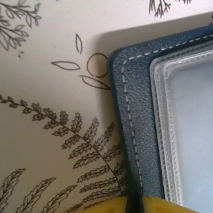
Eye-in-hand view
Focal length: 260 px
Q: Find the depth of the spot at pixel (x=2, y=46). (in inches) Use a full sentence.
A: Measured from the camera, the spot at pixel (x=2, y=46) is 2.5 in away.
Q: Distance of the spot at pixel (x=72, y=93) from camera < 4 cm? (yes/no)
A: No.
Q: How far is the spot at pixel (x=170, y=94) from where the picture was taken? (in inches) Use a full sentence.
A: The distance between the lens and the spot at pixel (x=170, y=94) is 3.1 in.
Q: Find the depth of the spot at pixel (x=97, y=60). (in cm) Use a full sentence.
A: Looking through the camera, the spot at pixel (x=97, y=60) is about 7.5 cm away.
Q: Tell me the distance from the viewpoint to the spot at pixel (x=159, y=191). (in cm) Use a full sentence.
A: The distance from the camera to the spot at pixel (x=159, y=191) is 8.9 cm.
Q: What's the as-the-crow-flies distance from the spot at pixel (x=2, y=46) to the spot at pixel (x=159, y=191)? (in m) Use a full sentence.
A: A string stretched from the spot at pixel (x=2, y=46) to the spot at pixel (x=159, y=191) would measure 0.067 m.
